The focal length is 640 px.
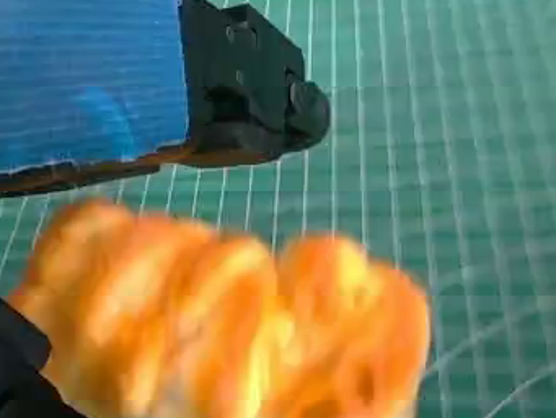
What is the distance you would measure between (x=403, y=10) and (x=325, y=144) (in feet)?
0.265

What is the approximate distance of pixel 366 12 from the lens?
0.283m

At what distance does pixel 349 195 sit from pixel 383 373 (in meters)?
0.089

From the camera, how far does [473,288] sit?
0.641ft

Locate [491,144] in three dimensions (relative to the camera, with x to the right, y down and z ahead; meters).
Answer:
(0.071, -0.021, 0.229)

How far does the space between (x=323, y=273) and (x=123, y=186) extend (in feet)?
0.355

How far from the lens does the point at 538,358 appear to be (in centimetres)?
18.0

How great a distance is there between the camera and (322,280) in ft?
0.503

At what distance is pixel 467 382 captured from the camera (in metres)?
0.177

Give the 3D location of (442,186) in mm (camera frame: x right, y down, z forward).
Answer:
(53, -7, 220)

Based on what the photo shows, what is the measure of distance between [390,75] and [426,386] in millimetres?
126

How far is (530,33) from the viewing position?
263 mm

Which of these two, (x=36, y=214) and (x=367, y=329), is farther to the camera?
(x=36, y=214)

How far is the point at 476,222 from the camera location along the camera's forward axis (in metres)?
0.210

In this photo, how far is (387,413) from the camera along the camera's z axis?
139 millimetres

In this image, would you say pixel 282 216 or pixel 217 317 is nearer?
pixel 217 317

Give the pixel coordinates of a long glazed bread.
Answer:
(232,358)
